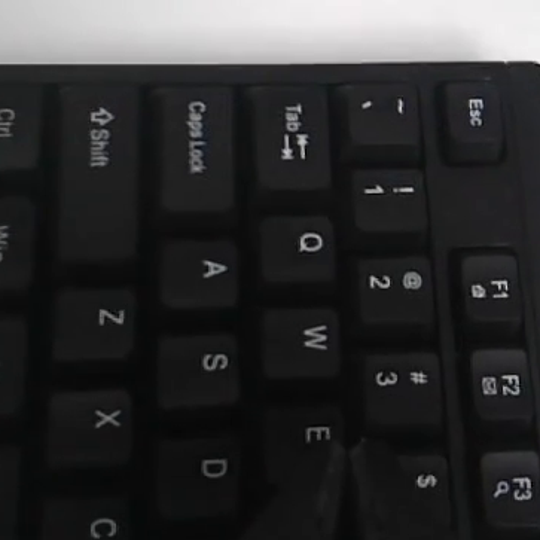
Check whether the keyboard @ (206, 268) lies right of the TCP. Write 1 for yes and 0 for no. 0
How far in front of the tool tip does the keyboard @ (206, 268) sit along the approach axis, ignoring sideways offset, in cm? 3.5
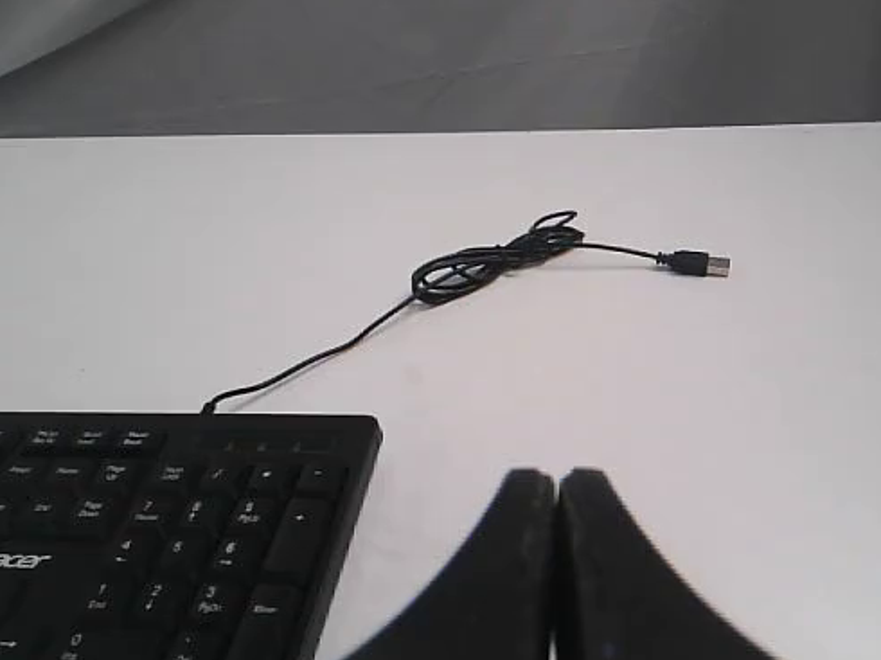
Check whether the keyboard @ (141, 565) lies right of the TCP. Write 1 for yes and 0 for no. 0
How far in front of the tool tip does the keyboard sit along the approach axis, ignoring sideways offset, in cm? 16.4
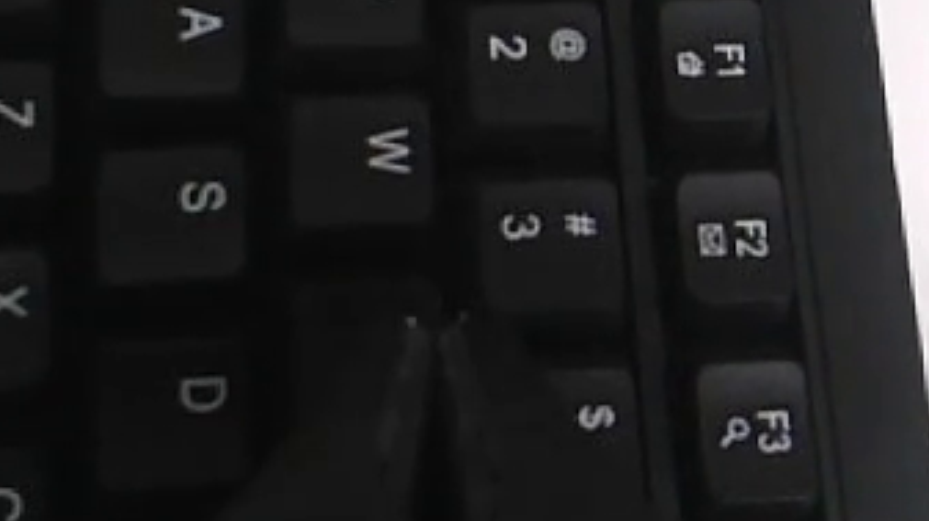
Check whether the keyboard @ (194, 23) lies right of the TCP. Write 1 for yes and 0 for no. 0
How far in front of the tool tip does the keyboard @ (194, 23) sit along the approach axis, ignoring sideways offset, in cm? 3.4
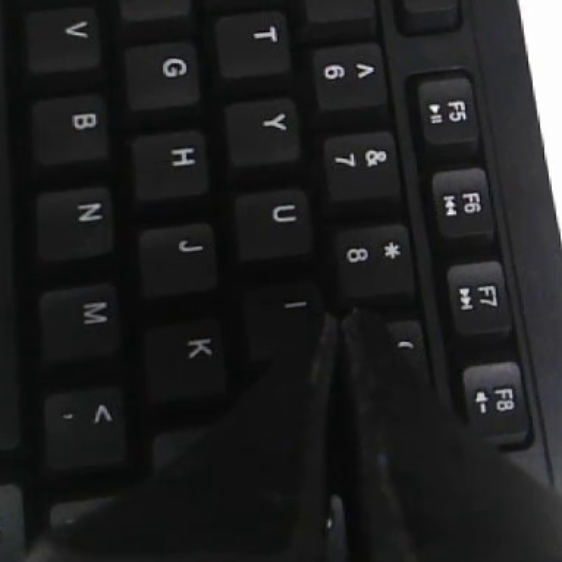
Check whether the keyboard @ (176, 154) lies right of the TCP. Write 1 for yes and 0 for no. 0
How far in front of the tool tip does the keyboard @ (176, 154) sit along the approach axis, ignoring sideways offset, in cm? 3.8
